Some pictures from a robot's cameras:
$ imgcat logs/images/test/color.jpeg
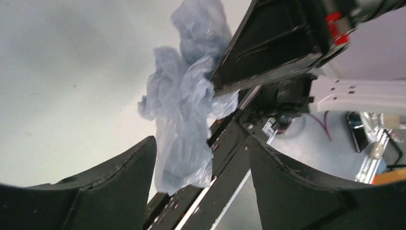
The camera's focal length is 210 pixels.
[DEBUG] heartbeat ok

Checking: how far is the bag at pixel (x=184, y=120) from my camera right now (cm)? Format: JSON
{"result_cm": 14.9}
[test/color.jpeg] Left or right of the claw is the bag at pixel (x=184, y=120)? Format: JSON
{"result": "left"}
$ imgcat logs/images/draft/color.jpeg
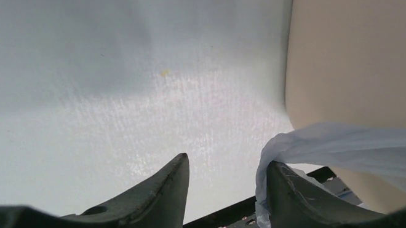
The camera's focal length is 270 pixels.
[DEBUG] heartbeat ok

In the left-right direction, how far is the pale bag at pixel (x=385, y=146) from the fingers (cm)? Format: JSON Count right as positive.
{"right_cm": 7.0}
